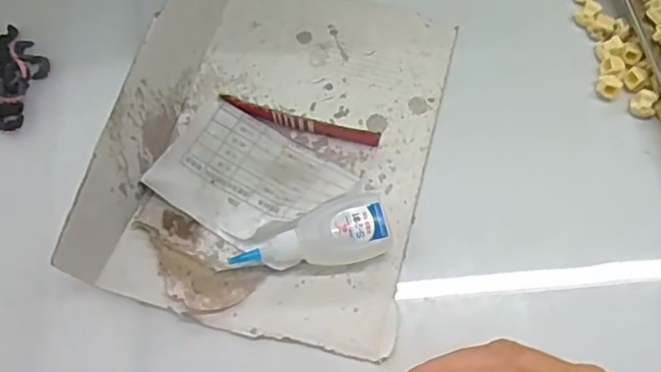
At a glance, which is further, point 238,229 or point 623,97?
point 623,97

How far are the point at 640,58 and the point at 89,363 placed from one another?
0.382m

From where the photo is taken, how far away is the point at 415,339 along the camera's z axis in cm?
33.2

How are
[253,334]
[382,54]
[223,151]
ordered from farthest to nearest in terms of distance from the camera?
[382,54] → [223,151] → [253,334]

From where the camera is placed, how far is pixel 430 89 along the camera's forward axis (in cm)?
39.4

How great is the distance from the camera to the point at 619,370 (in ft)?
1.089

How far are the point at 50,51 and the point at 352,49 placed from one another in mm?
196

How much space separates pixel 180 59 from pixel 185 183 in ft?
0.258

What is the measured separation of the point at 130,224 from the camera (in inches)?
13.63

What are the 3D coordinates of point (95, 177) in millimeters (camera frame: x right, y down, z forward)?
(-122, -4, 316)

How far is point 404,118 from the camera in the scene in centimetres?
38.5

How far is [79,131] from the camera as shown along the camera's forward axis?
38.0cm

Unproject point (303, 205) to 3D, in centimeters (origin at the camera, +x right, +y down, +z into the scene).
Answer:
(-1.5, 1.1, 34.5)

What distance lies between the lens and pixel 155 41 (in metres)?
0.348

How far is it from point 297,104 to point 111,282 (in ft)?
0.505

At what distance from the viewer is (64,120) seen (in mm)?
380

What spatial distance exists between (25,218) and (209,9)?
0.560 feet

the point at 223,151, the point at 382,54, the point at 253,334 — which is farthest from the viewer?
the point at 382,54

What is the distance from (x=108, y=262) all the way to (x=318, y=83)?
6.64 inches

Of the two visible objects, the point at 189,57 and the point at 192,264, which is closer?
the point at 192,264

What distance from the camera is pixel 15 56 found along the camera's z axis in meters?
0.387

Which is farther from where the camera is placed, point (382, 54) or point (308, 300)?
point (382, 54)

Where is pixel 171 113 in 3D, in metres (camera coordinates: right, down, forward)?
(-0.097, -0.044, 0.370)
